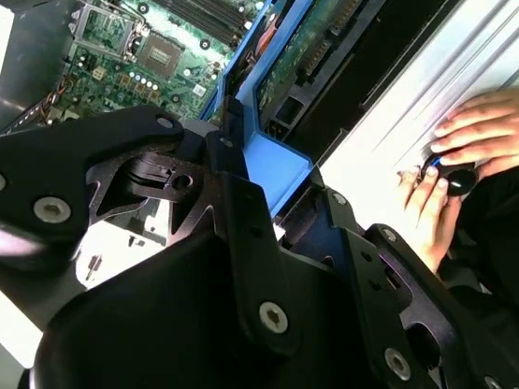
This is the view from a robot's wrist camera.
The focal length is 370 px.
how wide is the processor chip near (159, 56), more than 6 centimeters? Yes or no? no
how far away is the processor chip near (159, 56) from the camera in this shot 41.8 centimeters
